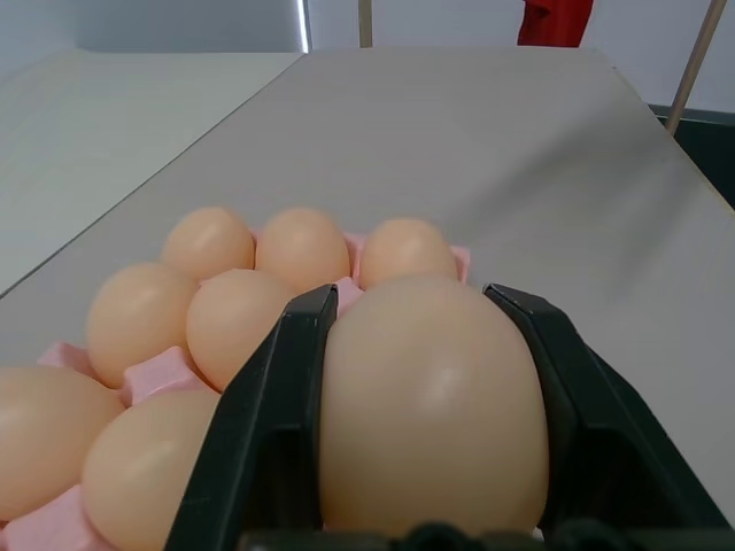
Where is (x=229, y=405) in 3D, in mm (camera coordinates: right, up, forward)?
(-20, -18, 65)

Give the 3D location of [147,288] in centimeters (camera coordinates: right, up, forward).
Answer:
(-7.2, -0.4, 14.7)

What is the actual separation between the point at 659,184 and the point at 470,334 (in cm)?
27.4

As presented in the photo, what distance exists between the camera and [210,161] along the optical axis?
33.8 cm

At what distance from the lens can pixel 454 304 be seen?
7.4 centimetres

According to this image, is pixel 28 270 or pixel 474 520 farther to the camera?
pixel 28 270

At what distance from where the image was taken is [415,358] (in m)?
0.067

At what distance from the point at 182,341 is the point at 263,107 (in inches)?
13.71

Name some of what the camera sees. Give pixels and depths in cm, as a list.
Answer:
- light orange-brown egg (431, 403): 6.4 cm

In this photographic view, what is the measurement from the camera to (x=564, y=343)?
0.071 m

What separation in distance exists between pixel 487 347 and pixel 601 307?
14.9 centimetres

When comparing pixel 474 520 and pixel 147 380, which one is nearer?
pixel 474 520

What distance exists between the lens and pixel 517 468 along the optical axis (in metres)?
0.063

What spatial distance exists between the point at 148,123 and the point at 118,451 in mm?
390

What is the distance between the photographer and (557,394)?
65 mm

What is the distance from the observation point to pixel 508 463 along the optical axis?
63 millimetres

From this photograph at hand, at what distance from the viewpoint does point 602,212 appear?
254 millimetres
